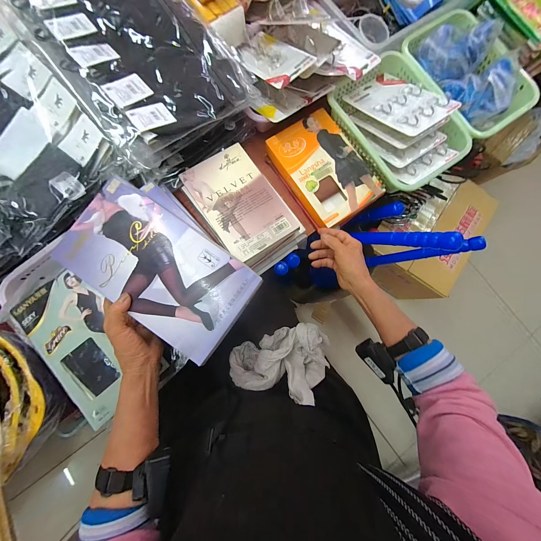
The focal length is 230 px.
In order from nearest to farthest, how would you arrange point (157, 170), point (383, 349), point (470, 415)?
point (470, 415)
point (383, 349)
point (157, 170)

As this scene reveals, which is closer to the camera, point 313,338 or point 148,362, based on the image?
point 148,362

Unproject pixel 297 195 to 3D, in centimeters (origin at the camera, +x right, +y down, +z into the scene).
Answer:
(6.3, -17.5, 54.0)

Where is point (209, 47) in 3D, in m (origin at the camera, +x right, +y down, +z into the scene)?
(-0.121, -0.440, 0.460)

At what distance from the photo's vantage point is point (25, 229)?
1.381ft

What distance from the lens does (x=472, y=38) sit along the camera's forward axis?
54.9 cm

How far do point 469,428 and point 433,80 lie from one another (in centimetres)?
72.2

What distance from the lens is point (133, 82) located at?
43.1 centimetres

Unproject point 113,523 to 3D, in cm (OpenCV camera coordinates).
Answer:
(-18.6, 29.9, 27.5)

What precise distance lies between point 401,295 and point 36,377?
43.17 inches

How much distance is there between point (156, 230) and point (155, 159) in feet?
0.761

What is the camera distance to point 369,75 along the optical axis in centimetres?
58.4

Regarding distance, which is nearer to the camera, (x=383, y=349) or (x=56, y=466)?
(x=383, y=349)

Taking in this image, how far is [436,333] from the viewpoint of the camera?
125.9cm

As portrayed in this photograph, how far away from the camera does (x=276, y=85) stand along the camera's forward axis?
45.2cm

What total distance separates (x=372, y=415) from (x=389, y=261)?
2.139 feet

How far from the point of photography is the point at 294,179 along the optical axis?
530mm

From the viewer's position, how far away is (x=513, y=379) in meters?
1.033

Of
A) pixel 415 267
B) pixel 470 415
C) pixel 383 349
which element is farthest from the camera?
pixel 415 267

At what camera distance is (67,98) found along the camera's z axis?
426 mm

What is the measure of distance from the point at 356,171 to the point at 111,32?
1.821 ft

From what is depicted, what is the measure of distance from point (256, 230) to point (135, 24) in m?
0.450
